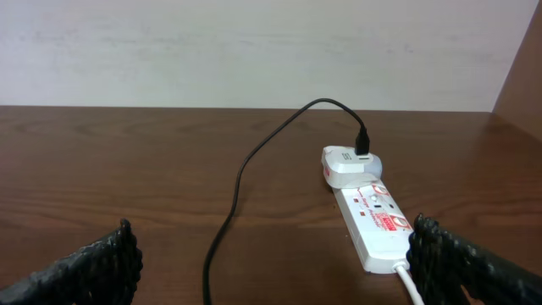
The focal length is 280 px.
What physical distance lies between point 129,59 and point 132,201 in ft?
1.107

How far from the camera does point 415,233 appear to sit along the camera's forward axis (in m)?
0.089

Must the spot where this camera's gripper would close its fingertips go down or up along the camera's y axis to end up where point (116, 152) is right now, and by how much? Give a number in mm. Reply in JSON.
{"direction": "up", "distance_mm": 33}

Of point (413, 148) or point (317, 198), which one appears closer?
point (317, 198)

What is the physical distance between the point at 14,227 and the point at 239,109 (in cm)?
42.0

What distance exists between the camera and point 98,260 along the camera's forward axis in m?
0.075

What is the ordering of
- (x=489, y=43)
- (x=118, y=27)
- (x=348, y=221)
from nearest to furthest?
(x=348, y=221) → (x=118, y=27) → (x=489, y=43)

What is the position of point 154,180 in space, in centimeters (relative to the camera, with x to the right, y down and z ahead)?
(-16.3, 4.3, 39.3)

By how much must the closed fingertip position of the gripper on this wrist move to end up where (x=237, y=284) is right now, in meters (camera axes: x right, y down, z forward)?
(-0.030, 0.093, 0.168)

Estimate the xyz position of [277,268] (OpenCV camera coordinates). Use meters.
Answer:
(0.009, 0.119, 0.277)

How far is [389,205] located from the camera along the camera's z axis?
32.6 cm

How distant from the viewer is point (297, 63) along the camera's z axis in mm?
578

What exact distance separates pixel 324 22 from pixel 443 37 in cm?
25.3

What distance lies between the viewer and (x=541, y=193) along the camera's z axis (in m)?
0.398

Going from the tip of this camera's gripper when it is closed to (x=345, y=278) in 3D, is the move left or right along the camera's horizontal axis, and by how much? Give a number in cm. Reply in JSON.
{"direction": "right", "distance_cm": 7.7}

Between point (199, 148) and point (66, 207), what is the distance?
0.201m

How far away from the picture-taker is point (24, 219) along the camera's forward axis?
1.067ft

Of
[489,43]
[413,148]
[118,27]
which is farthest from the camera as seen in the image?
[489,43]

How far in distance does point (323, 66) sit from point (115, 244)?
0.565m

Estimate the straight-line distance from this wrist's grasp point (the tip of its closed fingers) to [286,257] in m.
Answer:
0.210

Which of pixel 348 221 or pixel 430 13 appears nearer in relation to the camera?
pixel 348 221

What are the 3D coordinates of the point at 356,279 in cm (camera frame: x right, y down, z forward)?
(8.7, 12.6, 27.0)

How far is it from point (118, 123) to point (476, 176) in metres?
0.643

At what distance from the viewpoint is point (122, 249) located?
0.086 metres

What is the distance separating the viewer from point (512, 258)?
298mm

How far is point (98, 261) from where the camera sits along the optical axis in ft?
0.247
